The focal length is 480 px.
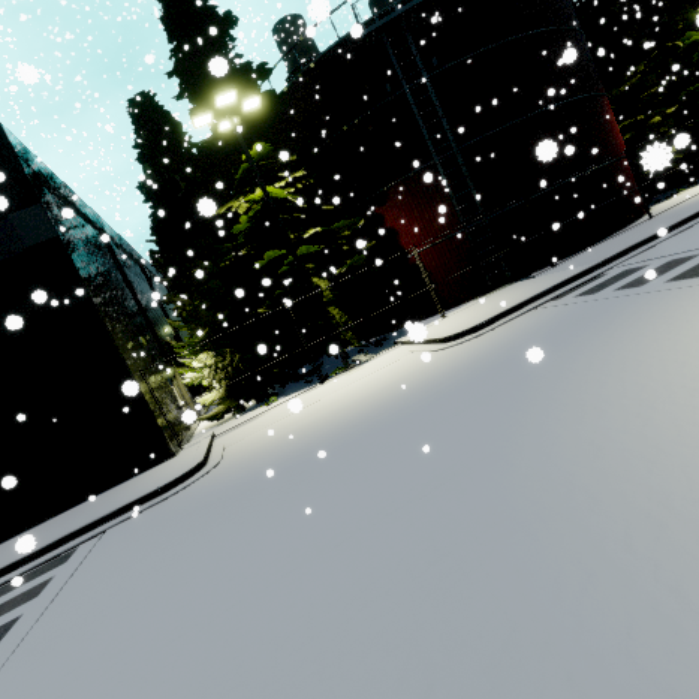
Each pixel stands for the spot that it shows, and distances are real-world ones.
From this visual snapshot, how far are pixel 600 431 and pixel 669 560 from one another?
6.98 ft

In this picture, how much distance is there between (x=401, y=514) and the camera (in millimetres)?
5217

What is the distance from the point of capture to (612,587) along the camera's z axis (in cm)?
297

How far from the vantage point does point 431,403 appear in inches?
349

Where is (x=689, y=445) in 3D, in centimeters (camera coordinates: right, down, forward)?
(293, 83, 403)

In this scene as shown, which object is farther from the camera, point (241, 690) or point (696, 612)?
point (241, 690)

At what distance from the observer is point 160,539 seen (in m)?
8.39

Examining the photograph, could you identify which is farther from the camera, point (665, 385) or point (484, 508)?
point (665, 385)

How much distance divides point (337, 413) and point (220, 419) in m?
9.43

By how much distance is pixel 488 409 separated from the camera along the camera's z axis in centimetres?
716

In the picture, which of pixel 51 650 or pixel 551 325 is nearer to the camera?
pixel 51 650

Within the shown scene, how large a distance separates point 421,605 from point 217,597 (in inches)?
107

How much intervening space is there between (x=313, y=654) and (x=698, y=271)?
9.93 metres

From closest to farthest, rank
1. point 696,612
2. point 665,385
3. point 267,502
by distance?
1. point 696,612
2. point 665,385
3. point 267,502

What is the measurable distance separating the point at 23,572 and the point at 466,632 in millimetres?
11172

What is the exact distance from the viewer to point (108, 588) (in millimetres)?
7191

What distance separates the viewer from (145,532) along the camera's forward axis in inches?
366

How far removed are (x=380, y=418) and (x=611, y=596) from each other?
6.64m

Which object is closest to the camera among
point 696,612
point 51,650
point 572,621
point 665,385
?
point 696,612

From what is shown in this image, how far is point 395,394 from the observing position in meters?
10.9

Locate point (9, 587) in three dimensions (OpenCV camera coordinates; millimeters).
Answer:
(-6999, 4925, 10018)

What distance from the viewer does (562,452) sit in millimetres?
4897

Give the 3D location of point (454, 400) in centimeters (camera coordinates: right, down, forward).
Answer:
(187, 91, 843)
